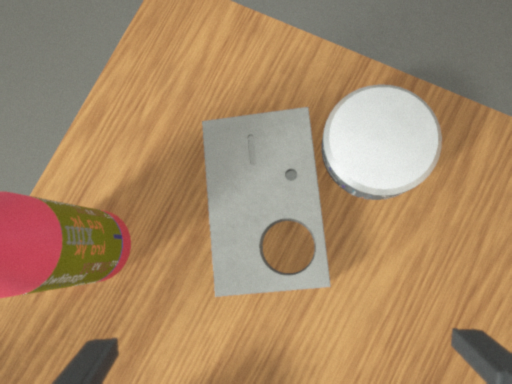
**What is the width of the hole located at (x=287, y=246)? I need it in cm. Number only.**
4.2

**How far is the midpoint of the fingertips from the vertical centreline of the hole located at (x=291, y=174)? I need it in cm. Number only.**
8.2

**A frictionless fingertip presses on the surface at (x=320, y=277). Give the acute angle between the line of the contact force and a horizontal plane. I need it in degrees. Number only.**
90

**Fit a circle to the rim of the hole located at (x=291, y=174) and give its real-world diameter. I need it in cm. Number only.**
1.0

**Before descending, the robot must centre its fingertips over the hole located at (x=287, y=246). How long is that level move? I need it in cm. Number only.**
2.8

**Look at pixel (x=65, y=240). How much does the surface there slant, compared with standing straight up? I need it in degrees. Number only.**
0

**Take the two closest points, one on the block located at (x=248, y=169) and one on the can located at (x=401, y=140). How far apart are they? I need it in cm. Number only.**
0.8

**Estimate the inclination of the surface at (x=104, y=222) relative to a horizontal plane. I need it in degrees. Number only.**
90

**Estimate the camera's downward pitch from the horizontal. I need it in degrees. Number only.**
79

